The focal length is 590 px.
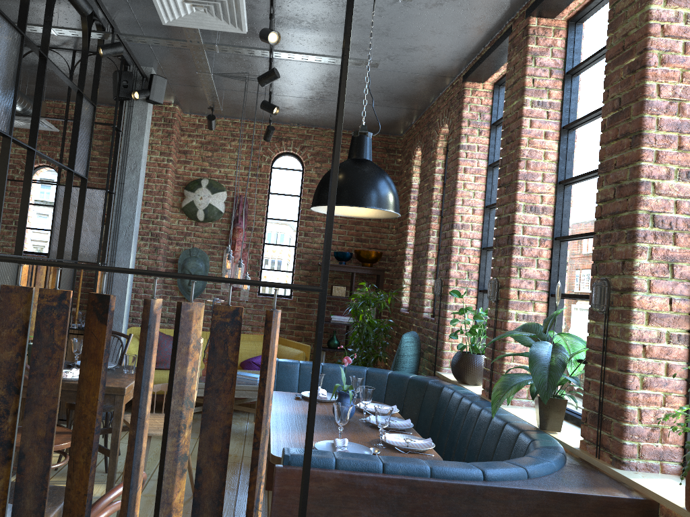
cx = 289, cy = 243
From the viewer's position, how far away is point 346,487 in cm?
206

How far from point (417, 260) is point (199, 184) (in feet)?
8.94

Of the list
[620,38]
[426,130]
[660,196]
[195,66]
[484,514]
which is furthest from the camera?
[426,130]

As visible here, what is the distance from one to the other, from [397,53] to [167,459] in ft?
14.0

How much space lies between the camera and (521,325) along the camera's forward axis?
3257mm

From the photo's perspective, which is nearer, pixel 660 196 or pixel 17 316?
pixel 17 316

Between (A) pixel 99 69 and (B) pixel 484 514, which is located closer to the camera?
(B) pixel 484 514

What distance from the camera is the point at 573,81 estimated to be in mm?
3629

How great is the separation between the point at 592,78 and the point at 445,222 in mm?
1837

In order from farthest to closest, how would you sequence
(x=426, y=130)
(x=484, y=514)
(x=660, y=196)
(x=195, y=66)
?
(x=426, y=130) > (x=195, y=66) > (x=660, y=196) > (x=484, y=514)

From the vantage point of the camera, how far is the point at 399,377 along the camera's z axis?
4396 mm

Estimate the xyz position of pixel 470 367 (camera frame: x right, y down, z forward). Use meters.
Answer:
(1.27, 0.87, 4.15)

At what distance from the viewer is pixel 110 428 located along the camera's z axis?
396 centimetres

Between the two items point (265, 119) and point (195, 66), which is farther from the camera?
point (265, 119)

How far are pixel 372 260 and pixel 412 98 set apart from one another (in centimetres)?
190

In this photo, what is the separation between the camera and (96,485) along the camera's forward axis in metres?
3.84

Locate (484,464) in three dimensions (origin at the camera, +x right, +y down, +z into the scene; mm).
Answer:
(731, 824, 2205)

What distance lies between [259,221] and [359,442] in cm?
439

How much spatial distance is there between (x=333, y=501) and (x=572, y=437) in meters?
1.43

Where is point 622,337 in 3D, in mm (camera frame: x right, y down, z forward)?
(1347, 381, 2391)

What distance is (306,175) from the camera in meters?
7.16

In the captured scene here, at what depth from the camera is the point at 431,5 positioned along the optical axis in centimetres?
391

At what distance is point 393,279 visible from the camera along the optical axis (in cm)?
696
